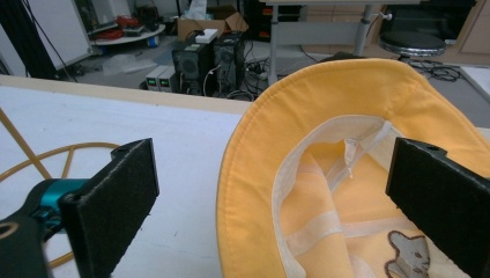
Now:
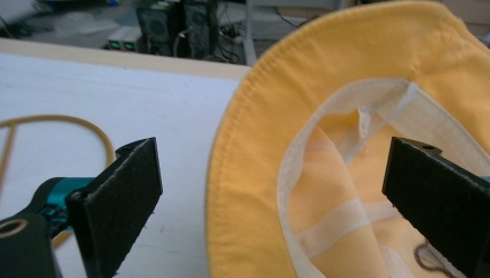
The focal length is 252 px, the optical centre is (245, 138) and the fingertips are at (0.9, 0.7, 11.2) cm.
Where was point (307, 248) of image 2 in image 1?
[292, 249]
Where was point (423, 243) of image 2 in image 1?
[393, 259]
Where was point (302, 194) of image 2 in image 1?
[291, 205]
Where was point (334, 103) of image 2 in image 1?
[323, 131]
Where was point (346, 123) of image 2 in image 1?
[334, 154]
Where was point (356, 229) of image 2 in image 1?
[331, 234]
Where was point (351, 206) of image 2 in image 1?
[329, 216]
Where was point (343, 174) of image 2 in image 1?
[325, 190]
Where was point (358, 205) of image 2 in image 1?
[335, 215]
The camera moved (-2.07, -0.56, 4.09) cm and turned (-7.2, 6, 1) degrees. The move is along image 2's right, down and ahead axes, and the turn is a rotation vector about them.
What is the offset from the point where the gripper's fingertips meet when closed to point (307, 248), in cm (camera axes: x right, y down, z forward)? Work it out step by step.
In image 1: (292, 249)
Lens distortion: small
With the camera's turn undone = (292, 249) rotated by (7.2, -6, -1) degrees = (265, 211)
Disparity in x = 265 − 307 = -42 px
Pixels from centre = 265 − 245 = 20 px
Depth = (focal length × move right − pixels from centre × move ahead) ÷ disparity = (252 × (-2.07) − 20 × 4.09) ÷ (-42) = (-521.64 − 81.8) ÷ (-42) = -603.44 ÷ (-42) = 14.4 cm
Right of the camera = (x − centre x) × depth ÷ focal length = (307 − 245) × 14.4 ÷ 252 = 3.5 cm
Down from the camera = (y − centre y) × depth ÷ focal length = (248 − 138) × 14.4 ÷ 252 = 6.3 cm
From the fingertips = (right, down, depth) − fingertips = (3.5, 6.3, 14.4) − (0.9, 0.7, 11.2) = (2.6, 5.6, 3.2) cm
If I closed now, would that point be between the fingertips? no
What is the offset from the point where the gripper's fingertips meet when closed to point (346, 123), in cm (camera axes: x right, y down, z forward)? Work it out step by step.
In image 1: (334, 154)
Lens distortion: small
With the camera's turn undone = (334, 154) rotated by (7.2, -6, -1) degrees = (305, 121)
Disparity in x = 305 − 346 = -41 px
Pixels from centre = 305 − 245 = 60 px
Depth = (focal length × move right − pixels from centre × move ahead) ÷ disparity = (252 × (-2.07) − 60 × 4.09) ÷ (-41) = (-521.64 − 245.4) ÷ (-41) = -767.04 ÷ (-41) = 18.7 cm
Right of the camera = (x − centre x) × depth ÷ focal length = (346 − 245) × 18.7 ÷ 252 = 7.5 cm
Down from the camera = (y − centre y) × depth ÷ focal length = (123 − 138) × 18.7 ÷ 252 = -1.1 cm
From the fingertips = (right, down, depth) − fingertips = (7.5, -1.1, 18.7) − (0.9, 0.7, 11.2) = (6.6, -1.8, 7.5) cm
If I closed now, would that point be between the fingertips? no
